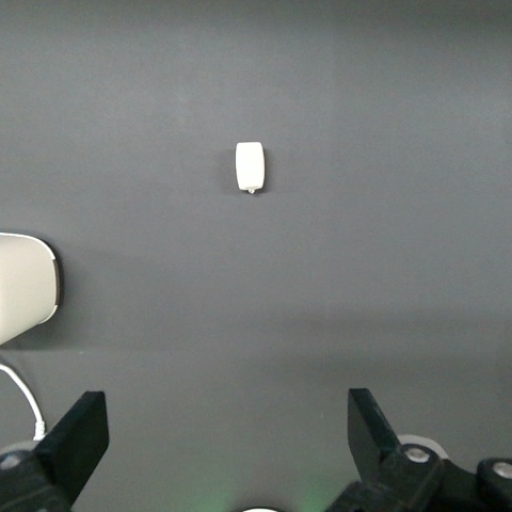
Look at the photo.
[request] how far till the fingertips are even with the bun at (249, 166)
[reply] 40.7cm
